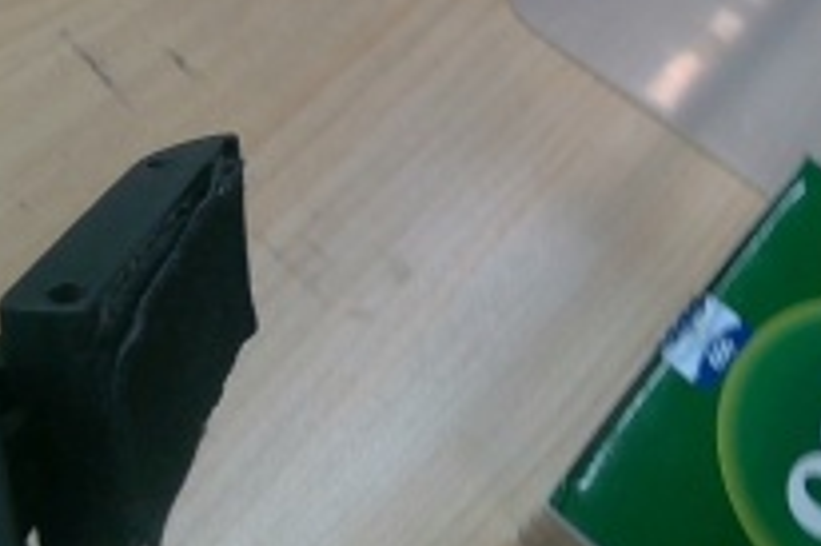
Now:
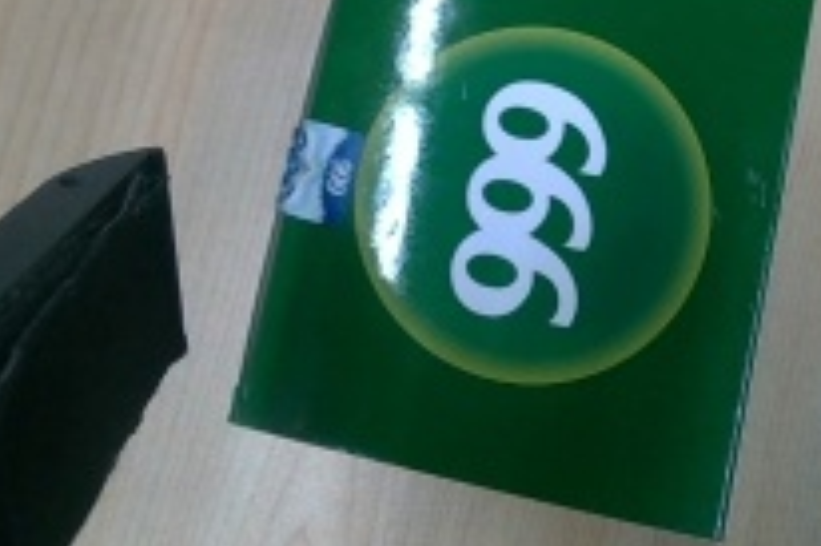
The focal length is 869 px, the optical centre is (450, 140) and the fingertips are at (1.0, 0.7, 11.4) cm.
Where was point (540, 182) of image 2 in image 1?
out of view
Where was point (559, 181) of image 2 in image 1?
out of view
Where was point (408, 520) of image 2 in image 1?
out of view
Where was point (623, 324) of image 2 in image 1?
out of view
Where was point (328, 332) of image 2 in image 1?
[661, 471]
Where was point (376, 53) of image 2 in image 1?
[786, 271]
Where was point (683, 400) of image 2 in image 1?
out of view
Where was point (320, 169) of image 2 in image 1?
[707, 338]
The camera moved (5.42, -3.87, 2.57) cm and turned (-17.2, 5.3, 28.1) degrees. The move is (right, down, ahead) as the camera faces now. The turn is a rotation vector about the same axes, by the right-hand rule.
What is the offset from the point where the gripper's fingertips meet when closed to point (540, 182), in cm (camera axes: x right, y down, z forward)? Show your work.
Same point in image 1: out of view, so can't triangulate
Depth by eye ≈ 13.7 cm
Right of the camera = (x − centre x) × depth / focal length = (540 − 450) × 13.7 / 869 = 1.4 cm
Down from the camera = (y − centre y) × depth / focal length = (182 − 140) × 13.7 / 869 = 0.7 cm
Offset = (right, down, depth) − fingertips = (1.4, 0.7, 13.7) − (1.0, 0.7, 11.4) = (0.4, 0.0, 2.3) cm
If I closed now, would that point be between the fingertips? no
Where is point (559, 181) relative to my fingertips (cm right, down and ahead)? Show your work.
Same point in image 1: out of view, so can't triangulate
Depth by eye ≈ 13.6 cm
Right of the camera = (x − centre x) × depth / focal length = (559 − 450) × 13.6 / 869 = 1.7 cm
Down from the camera = (y − centre y) × depth / focal length = (181 − 140) × 13.6 / 869 = 0.6 cm
Offset = (right, down, depth) − fingertips = (1.7, 0.6, 13.6) − (1.0, 0.7, 11.4) = (0.7, -0.1, 2.2) cm
If I closed now, would that point be between the fingertips? no
